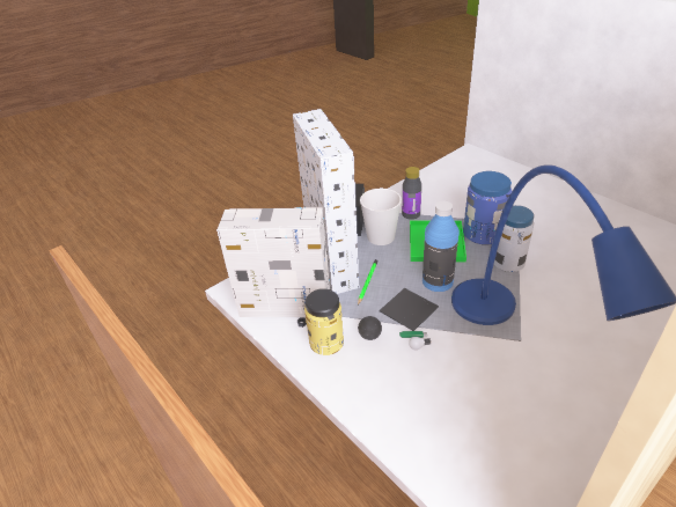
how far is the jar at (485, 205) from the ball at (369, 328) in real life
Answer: Around 14.1 in.
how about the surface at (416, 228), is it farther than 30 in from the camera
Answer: Yes.
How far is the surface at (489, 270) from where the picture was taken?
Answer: Around 36.4 in.
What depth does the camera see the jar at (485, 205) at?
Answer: Around 41.6 in.
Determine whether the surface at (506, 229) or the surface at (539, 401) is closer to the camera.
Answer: The surface at (539, 401).
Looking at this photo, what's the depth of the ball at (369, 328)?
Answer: Around 36.0 in.
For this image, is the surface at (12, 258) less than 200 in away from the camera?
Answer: Yes.
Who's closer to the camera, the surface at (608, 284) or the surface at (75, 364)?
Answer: The surface at (608, 284).
